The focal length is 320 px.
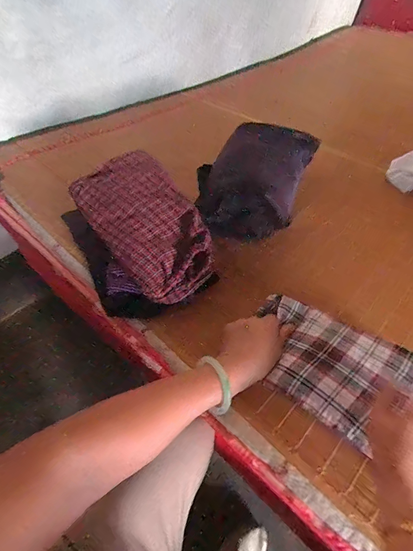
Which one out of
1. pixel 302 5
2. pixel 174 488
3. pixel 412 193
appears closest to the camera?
pixel 174 488

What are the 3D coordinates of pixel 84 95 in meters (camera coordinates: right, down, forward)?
(-0.371, -0.545, 0.964)

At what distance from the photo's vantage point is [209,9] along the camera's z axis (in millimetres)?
1167

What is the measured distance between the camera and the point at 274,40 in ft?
4.846

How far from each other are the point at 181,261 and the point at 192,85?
45.16 inches

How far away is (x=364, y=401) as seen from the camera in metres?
0.389

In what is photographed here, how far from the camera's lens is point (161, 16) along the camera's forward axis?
3.434 feet

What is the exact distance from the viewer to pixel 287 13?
4.721 ft

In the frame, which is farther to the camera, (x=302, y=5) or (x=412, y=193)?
(x=302, y=5)

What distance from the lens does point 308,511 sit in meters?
0.376

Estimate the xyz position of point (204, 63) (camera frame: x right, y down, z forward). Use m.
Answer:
(-0.007, -0.875, 1.313)

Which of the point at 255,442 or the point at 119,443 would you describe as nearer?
the point at 119,443

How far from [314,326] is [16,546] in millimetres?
405

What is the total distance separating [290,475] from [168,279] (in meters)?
0.309

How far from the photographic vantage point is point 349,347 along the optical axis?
43.4cm

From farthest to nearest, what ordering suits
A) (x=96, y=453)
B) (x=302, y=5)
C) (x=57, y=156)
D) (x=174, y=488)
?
(x=302, y=5) > (x=57, y=156) > (x=174, y=488) > (x=96, y=453)

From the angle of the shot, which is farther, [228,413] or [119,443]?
[228,413]

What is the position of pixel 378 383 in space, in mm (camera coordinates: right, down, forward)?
(217, 135, 400)

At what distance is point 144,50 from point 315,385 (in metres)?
1.177

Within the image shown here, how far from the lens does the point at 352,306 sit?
52.6 centimetres

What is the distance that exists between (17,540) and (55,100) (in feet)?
3.182

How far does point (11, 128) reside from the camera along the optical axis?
85.2cm

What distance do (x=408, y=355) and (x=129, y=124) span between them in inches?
46.21
